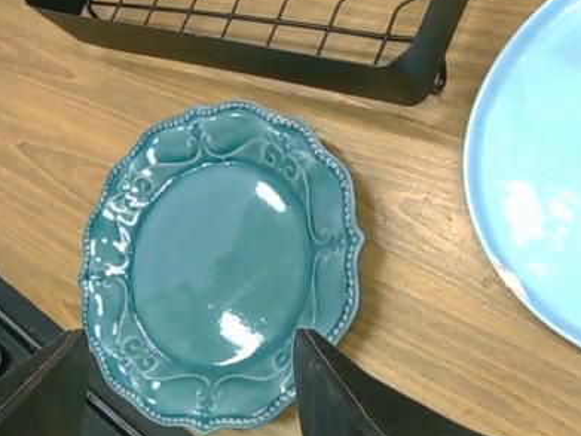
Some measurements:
i need the depth for the flowered plate located at [226, 240]
Give it in millimetres. A rough figure will do.
Answer: 371 millimetres.
So is the pale plate located at [575, 130] left of the fingers, or right of them?
Answer: Right.
What forward distance along the gripper's pointing direction separates the fingertips from the pale plate located at [575, 130]? Give it in millimetres. A rough figure will do.
Answer: 145 millimetres.
Where is the flowered plate located at [226, 240] left-right relative to the gripper fingers, and how far? Give it in millimetres. A rough figure will do.
Answer: Right 16 millimetres.
